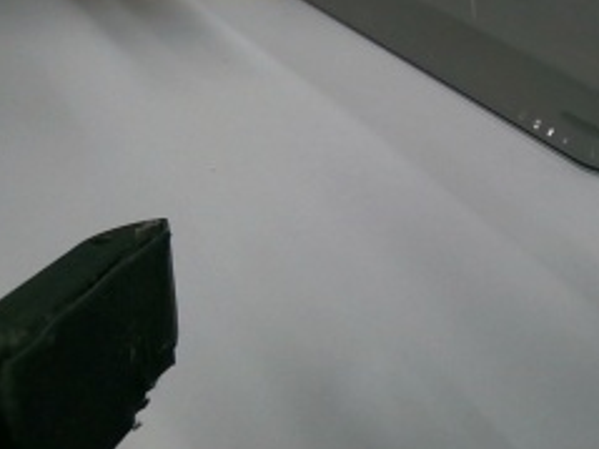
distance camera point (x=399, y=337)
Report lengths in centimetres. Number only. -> 15.8
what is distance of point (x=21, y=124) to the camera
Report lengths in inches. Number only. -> 10.4
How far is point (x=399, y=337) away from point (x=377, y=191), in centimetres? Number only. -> 5.8
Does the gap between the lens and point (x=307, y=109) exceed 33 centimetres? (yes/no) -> No
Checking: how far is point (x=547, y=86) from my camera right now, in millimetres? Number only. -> 212
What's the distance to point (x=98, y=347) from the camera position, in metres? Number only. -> 0.073
